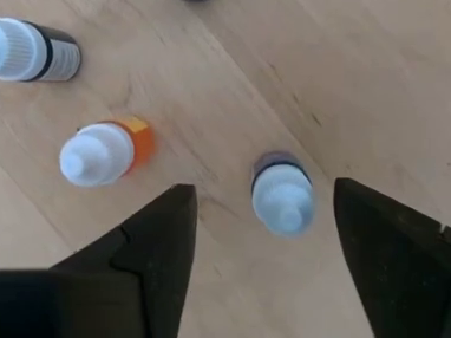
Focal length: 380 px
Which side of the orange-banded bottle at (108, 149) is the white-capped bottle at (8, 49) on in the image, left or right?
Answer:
left
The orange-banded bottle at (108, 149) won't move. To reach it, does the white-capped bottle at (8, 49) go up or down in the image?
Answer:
down
